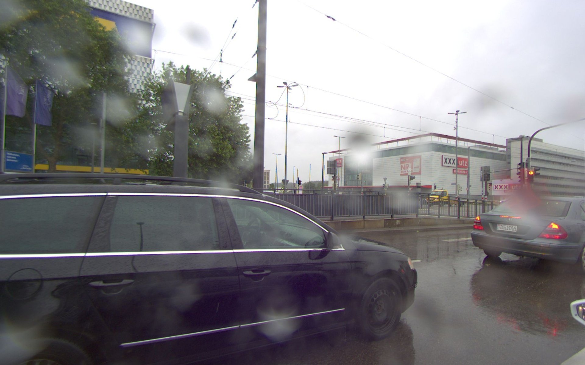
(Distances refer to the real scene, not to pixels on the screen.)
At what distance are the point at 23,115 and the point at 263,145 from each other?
3412 cm

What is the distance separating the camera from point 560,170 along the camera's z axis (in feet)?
17.9

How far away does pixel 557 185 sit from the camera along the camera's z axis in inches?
216

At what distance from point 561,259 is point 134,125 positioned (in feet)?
111

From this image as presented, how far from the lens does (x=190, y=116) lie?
39.1 m

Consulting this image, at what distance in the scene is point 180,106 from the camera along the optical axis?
7.75 m

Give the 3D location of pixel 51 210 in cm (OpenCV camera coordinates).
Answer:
(-141, 15, 173)

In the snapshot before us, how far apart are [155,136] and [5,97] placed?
547 inches

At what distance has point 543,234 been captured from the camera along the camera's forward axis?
553 centimetres

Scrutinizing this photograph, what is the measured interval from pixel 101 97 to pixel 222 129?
31441mm

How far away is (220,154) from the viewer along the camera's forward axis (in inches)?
1392

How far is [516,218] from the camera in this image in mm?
5937

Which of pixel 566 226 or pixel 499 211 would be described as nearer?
pixel 566 226

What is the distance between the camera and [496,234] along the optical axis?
6116 mm

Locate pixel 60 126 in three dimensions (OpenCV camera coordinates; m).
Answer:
(-24.31, -5.84, 31.08)

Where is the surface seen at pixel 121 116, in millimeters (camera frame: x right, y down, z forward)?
(-16146, -6088, 27884)

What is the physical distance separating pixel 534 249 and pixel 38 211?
714 cm

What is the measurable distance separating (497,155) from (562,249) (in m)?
1.98

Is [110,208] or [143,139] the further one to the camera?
[143,139]

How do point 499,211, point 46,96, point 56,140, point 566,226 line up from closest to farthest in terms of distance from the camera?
point 566,226, point 499,211, point 46,96, point 56,140

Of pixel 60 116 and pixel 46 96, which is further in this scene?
pixel 60 116

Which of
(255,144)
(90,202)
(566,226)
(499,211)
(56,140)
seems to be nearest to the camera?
(90,202)

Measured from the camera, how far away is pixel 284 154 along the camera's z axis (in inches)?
1417
